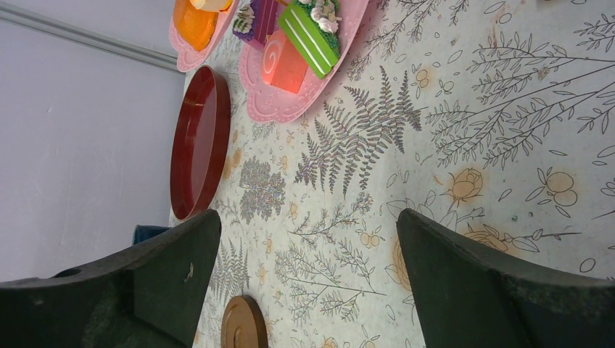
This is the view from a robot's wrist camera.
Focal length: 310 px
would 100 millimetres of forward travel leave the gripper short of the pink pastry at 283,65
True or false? True
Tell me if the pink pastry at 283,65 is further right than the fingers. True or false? False
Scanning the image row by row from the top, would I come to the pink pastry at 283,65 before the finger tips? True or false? True
